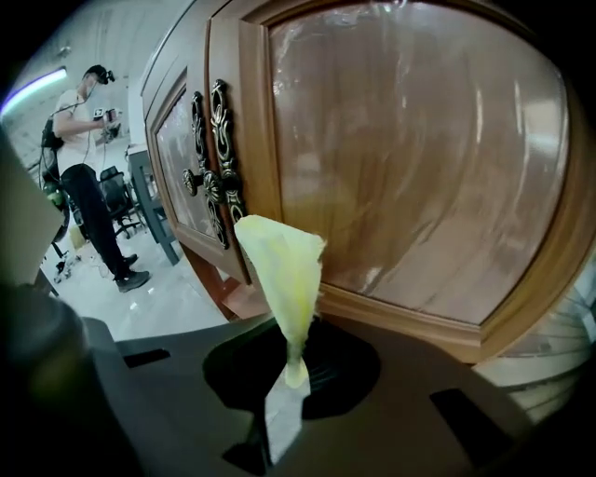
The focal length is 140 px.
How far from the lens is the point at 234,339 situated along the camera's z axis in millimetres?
56

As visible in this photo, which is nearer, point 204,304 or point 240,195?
point 240,195

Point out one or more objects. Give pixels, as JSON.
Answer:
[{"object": "brown wooden cabinet door", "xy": [419, 159]}, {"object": "pale yellow cloth", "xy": [281, 271]}]

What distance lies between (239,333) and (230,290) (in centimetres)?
47.5

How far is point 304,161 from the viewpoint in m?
0.068

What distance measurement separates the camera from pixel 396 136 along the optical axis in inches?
1.67

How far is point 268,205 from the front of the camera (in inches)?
3.46

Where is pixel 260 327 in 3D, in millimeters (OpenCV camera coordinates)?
(-22, 52, 73)

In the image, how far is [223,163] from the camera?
0.083 metres

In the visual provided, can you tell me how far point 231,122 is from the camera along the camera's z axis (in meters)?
0.069

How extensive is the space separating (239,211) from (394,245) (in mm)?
102

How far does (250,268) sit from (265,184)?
0.311ft

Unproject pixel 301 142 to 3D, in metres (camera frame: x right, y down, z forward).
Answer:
(0.002, -0.050, 0.063)

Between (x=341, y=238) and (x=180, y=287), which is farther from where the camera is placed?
(x=180, y=287)

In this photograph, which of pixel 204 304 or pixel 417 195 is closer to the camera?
pixel 417 195

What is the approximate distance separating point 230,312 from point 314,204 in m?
0.571

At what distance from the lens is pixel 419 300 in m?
0.067

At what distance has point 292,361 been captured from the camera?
0.292 feet
